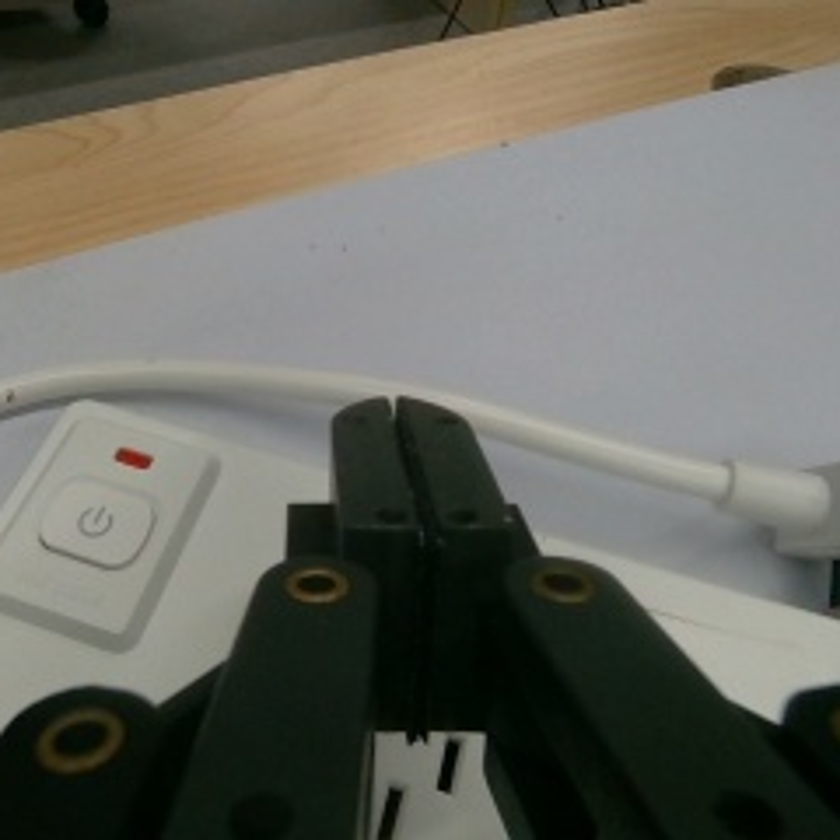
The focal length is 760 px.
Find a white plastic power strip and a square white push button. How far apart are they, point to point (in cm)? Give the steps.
White plastic power strip: pixel (50, 621), depth ≈ 11.8 cm
Square white push button: pixel (96, 519), depth ≈ 12.7 cm
Gap in the image plane ≈ 1.5 cm
Depth gap = 12.7 − 11.8 = 0.9 cm
Straight-line distance = √(gap in the image plane² + depth gap²) = √(1.5² + 0.9²) = 1.7 cm
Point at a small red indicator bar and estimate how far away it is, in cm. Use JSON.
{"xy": [138, 460], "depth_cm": 13.5}
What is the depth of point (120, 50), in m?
1.501
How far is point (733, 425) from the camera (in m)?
0.178
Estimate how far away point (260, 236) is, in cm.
21.1
